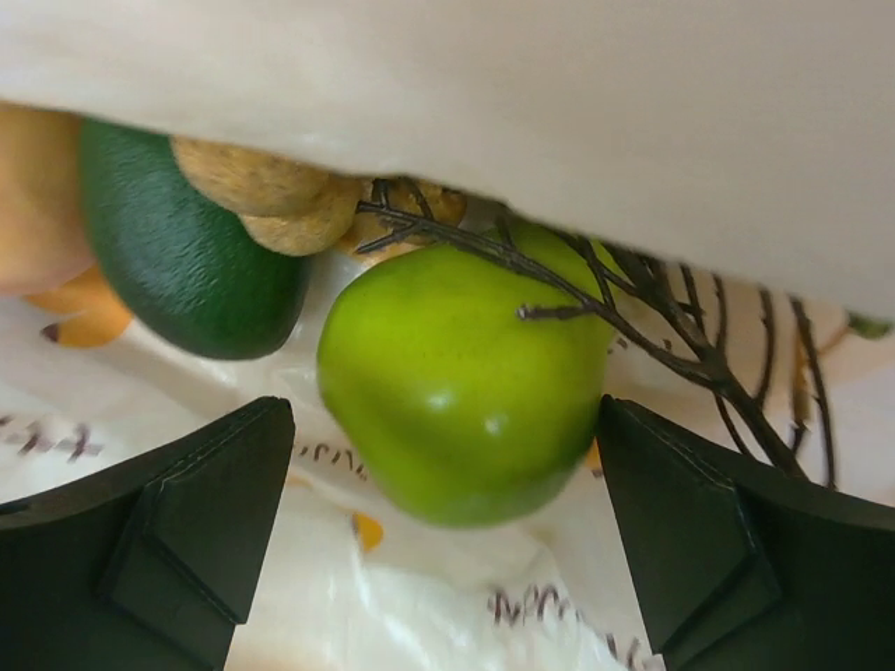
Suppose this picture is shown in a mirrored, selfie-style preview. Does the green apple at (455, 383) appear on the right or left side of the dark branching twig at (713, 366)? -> right
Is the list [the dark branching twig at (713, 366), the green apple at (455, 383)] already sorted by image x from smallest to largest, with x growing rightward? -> no
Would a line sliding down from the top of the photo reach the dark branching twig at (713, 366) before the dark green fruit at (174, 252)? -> no
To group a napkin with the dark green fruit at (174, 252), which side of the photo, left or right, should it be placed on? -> left
